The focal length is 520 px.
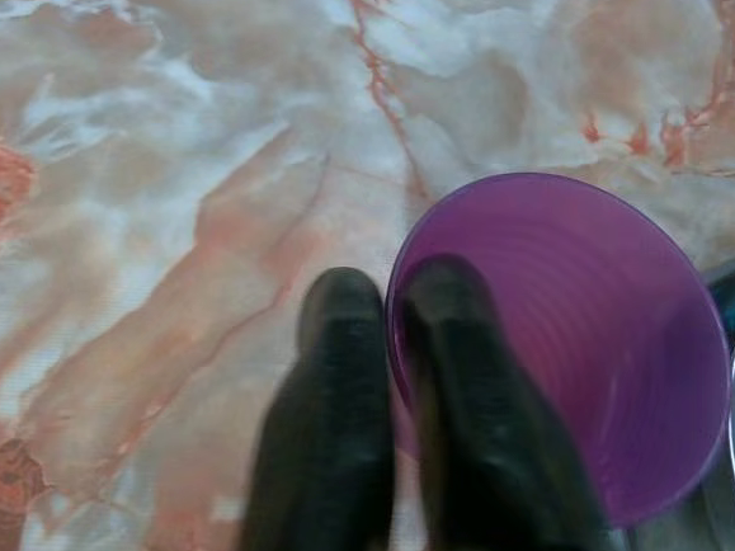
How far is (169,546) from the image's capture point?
0.516ft

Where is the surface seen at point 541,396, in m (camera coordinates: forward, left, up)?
(0.070, -0.023, -0.016)

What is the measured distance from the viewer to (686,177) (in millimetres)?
235

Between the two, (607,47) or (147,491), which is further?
(607,47)

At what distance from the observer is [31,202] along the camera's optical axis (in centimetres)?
19.8

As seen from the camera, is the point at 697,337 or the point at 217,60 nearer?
the point at 697,337

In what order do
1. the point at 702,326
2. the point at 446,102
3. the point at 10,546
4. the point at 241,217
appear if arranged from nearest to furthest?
1. the point at 702,326
2. the point at 10,546
3. the point at 241,217
4. the point at 446,102

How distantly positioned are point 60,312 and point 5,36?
0.145 metres

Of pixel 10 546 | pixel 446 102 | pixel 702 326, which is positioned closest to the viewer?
pixel 702 326

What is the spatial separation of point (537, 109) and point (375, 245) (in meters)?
0.109

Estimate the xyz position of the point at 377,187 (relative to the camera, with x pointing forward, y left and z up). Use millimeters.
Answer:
(216, -4, 37)

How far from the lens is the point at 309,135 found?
0.223 metres

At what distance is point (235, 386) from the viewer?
17.8 cm

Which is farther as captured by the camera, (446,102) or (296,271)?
(446,102)

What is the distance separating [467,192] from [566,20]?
0.673ft

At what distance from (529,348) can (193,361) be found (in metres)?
0.113

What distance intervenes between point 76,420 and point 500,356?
0.507 feet

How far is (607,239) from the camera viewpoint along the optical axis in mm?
130

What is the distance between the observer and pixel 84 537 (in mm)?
156

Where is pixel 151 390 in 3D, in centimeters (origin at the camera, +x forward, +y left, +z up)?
(17.5, 7.4, -3.9)

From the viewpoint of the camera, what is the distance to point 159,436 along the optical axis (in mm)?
169

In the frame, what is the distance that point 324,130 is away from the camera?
0.737ft

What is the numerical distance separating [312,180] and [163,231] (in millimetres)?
63
